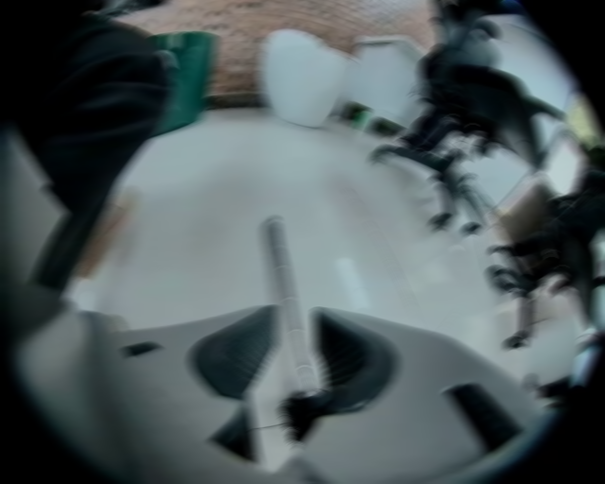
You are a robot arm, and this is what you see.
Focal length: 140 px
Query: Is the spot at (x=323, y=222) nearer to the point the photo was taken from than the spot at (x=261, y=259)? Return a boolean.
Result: false
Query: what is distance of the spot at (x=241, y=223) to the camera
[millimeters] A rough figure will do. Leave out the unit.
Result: 252
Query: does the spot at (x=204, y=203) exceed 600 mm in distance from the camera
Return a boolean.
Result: false
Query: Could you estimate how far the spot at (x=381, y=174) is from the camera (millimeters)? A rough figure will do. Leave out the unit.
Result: 520
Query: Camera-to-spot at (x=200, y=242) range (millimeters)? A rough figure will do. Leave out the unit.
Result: 214
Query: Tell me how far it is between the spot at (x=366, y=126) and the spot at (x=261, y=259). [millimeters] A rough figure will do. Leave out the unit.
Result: 1258
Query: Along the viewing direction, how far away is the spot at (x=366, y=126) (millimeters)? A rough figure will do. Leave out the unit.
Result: 882
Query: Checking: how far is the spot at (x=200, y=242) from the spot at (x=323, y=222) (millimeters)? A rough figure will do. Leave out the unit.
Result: 236
